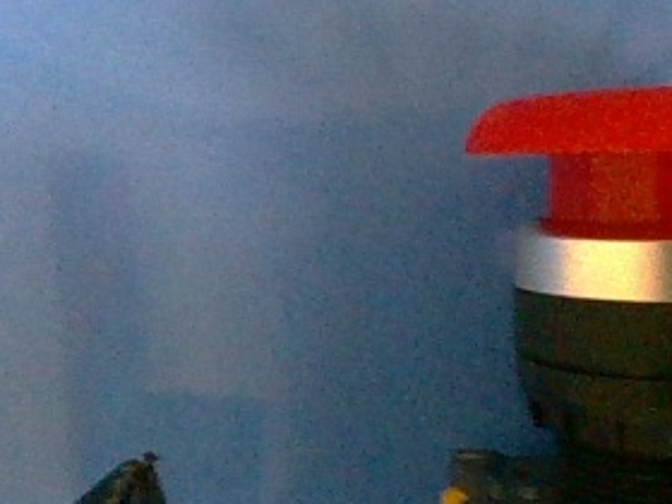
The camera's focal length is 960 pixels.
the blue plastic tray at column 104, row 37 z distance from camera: 120 mm
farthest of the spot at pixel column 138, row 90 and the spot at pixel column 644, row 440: the spot at pixel column 138, row 90
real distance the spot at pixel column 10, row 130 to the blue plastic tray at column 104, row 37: 16 mm
